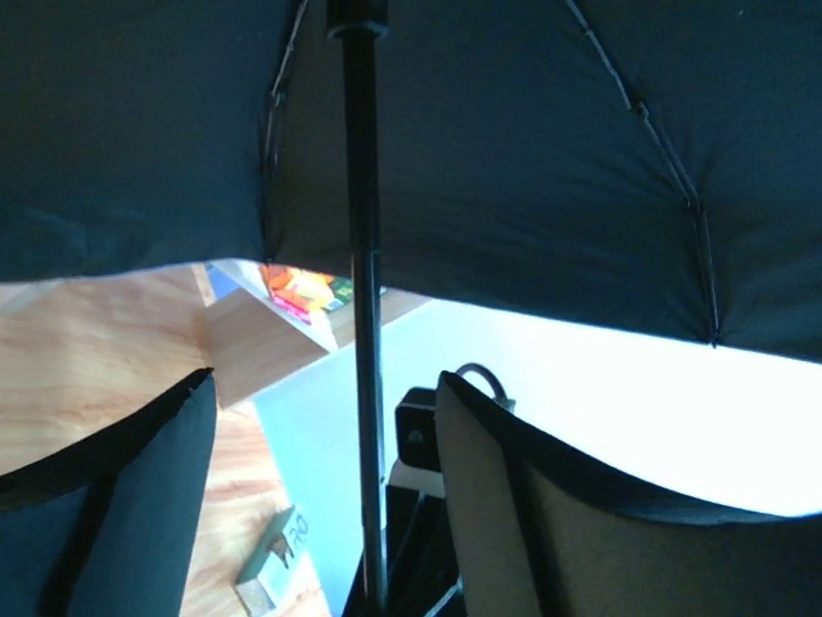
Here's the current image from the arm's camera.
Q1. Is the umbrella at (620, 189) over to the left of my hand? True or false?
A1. false

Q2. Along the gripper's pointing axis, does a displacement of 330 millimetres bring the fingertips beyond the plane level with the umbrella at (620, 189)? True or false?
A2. true

